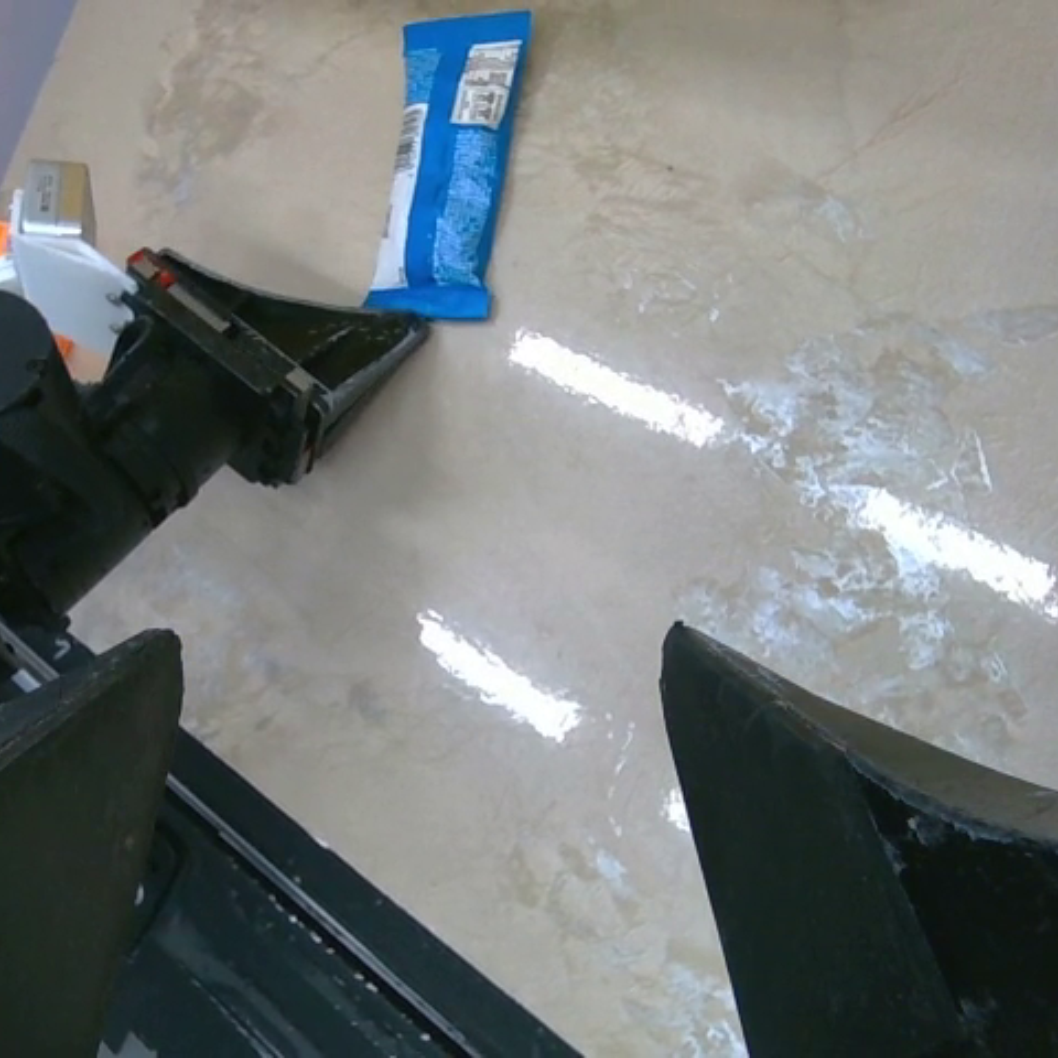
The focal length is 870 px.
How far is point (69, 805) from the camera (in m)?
0.102
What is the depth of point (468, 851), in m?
0.381
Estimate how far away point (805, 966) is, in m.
0.092
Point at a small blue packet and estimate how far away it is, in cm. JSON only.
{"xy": [463, 65], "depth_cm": 39.3}
